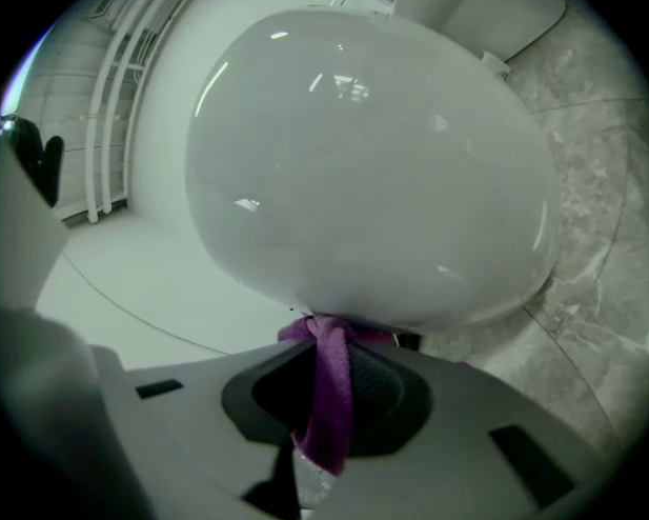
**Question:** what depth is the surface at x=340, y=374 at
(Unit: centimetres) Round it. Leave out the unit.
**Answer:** 9

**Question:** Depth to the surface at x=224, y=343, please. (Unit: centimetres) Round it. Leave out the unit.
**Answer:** 56

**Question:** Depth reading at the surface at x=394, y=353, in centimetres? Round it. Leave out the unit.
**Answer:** 7

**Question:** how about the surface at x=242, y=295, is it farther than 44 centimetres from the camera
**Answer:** yes

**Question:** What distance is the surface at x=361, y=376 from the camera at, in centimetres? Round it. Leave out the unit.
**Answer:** 8

